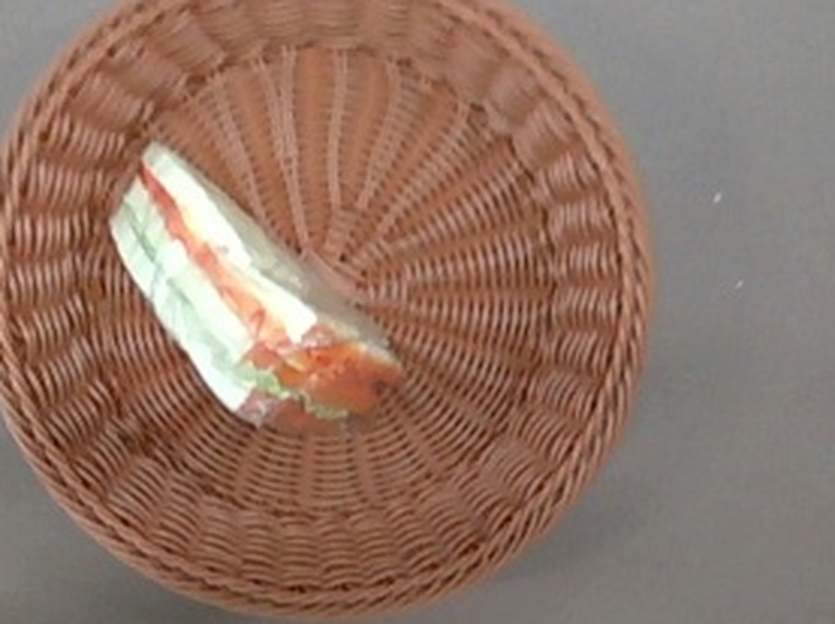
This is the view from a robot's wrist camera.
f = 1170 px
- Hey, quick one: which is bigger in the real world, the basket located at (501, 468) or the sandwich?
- the basket
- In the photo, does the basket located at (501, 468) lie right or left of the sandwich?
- right
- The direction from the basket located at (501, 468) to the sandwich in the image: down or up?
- up
